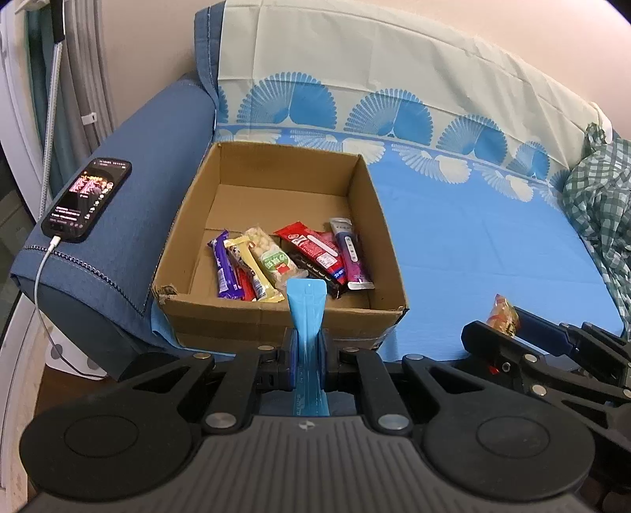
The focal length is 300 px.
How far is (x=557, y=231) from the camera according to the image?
2.288 feet

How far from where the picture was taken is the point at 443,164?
2.609 feet

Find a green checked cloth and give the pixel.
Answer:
[600, 205]

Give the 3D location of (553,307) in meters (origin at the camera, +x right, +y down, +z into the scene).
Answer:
(0.567, 0.100, 0.499)

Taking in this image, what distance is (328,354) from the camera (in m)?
0.103

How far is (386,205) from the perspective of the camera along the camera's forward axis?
2.086ft

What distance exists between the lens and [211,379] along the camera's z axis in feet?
0.278

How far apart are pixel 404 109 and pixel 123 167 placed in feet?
2.394

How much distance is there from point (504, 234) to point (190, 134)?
30.82 inches

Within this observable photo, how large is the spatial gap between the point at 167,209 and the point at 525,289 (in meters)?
0.728

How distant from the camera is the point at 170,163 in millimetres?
443

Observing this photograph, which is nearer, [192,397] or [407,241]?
[192,397]

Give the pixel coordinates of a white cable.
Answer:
(53, 244)

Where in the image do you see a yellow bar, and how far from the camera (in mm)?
(252, 272), 400 mm

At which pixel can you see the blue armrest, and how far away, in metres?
[130, 221], 0.334 metres

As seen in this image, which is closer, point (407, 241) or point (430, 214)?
point (407, 241)

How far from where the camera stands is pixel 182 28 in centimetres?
64.3

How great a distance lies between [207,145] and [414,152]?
0.587m

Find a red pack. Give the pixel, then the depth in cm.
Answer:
(316, 245), 45.6 cm

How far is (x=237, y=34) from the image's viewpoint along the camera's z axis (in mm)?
571

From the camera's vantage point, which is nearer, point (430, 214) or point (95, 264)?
point (95, 264)

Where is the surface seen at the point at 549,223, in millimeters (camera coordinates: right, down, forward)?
(790, -134, 716)

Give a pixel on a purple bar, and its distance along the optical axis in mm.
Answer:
(224, 268), 404 mm
